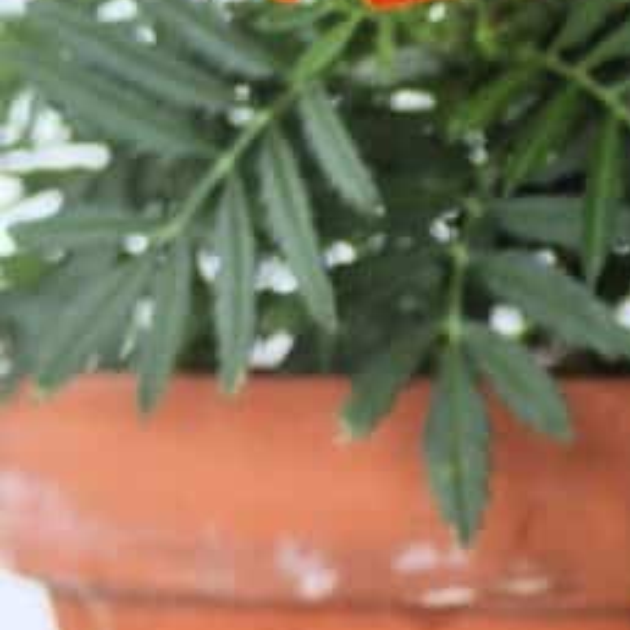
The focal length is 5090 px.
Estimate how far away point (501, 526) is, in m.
0.595
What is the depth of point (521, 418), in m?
0.584
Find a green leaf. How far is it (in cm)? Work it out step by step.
Pixel: (233, 284)
Edges: (233, 389), (235, 172)
Apparent size = √((235 - 233)² + (389 - 172)²) = 217 px
Real size ≈ 2.5 cm
Distance from the camera = focal length × real size / apparent size = 5090 × 2.5 / 217 = 58.6 cm
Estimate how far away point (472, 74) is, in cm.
61.2
